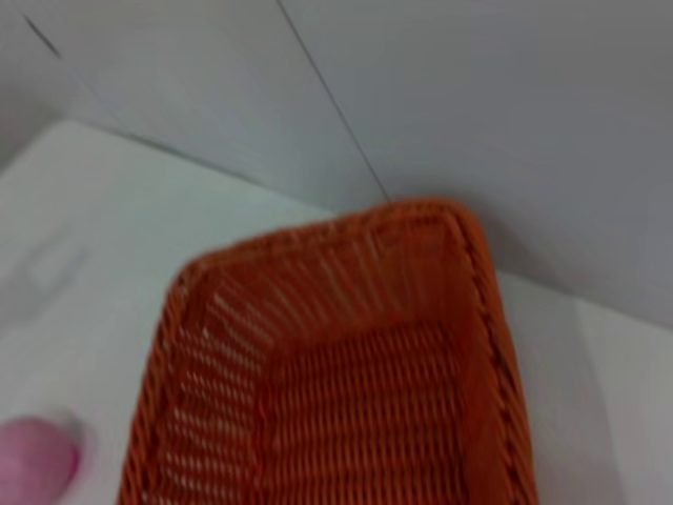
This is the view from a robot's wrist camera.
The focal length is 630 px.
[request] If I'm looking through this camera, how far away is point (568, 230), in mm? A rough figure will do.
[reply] Its depth is about 351 mm.
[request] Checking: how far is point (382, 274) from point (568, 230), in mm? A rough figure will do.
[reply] I'd say 119 mm.
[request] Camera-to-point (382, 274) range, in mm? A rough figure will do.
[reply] I'd estimate 413 mm.
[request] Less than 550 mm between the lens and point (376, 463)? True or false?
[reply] True.
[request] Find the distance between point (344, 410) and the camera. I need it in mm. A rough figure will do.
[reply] Looks like 413 mm.
